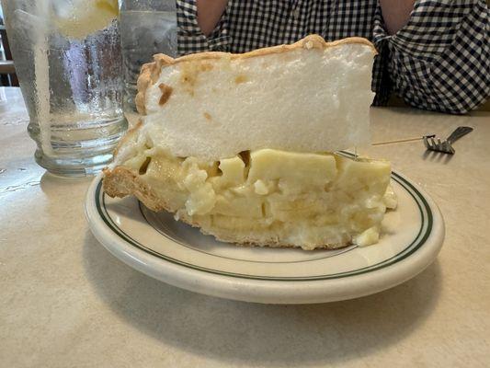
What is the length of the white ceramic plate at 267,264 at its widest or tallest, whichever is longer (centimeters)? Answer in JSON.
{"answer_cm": 17.2}
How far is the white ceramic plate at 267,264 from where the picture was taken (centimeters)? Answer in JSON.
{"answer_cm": 32.1}
